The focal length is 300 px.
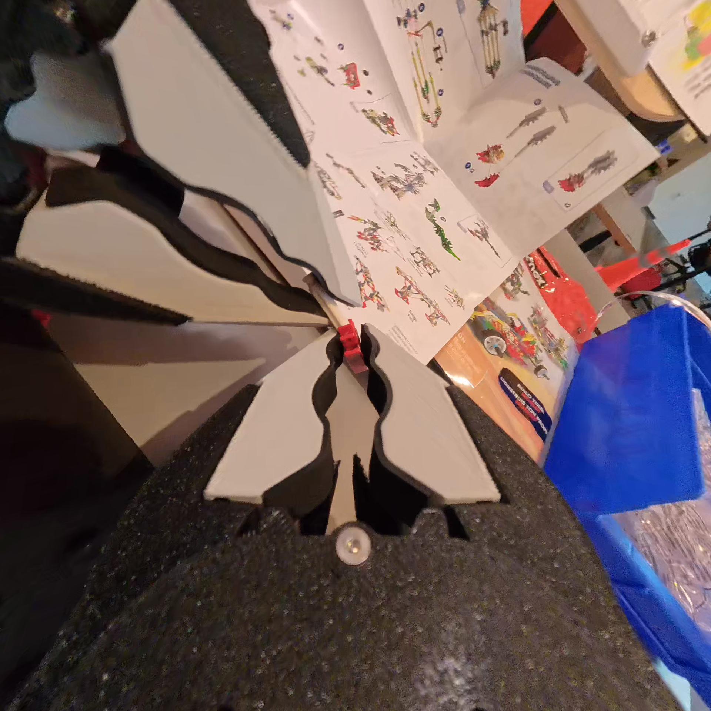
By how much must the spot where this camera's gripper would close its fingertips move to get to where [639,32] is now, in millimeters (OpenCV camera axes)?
(240, -259, 100)

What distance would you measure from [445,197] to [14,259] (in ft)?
1.118

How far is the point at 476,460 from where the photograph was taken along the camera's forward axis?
0.071 m

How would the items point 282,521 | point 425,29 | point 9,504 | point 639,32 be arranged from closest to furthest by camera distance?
point 282,521 < point 9,504 < point 639,32 < point 425,29

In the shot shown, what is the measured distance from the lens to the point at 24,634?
86mm

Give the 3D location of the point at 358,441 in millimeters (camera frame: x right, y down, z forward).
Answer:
(2, 53, 184)

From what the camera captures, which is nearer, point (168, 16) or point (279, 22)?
point (168, 16)

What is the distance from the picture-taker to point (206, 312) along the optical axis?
0.099 metres

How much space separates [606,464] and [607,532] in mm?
47

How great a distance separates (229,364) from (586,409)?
31.5 cm

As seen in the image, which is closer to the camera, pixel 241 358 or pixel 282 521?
pixel 282 521

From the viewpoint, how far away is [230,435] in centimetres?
7.6

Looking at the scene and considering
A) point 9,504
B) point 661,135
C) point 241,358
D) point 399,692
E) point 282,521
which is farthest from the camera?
point 661,135

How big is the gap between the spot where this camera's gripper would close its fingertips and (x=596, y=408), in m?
0.260

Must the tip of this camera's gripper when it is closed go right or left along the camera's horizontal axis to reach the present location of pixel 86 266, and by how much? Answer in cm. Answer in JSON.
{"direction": "left", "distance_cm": 7.0}

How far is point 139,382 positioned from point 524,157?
411mm

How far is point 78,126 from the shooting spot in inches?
2.87

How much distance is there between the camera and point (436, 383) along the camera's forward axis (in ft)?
0.311

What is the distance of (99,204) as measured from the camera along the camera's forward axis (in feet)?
0.230

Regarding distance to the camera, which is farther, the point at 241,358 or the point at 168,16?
the point at 241,358

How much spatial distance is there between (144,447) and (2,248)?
0.090 meters

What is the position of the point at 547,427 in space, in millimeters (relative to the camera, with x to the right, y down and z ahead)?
(167, 63, 260)

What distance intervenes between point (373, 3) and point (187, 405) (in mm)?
456

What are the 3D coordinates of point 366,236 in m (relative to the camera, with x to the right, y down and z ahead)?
(0.008, -0.088, 0.221)

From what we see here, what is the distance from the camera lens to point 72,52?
5.5 cm

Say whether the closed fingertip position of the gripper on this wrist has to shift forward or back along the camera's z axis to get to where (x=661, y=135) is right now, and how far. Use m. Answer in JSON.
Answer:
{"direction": "forward", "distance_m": 1.517}

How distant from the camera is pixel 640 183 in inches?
112.10
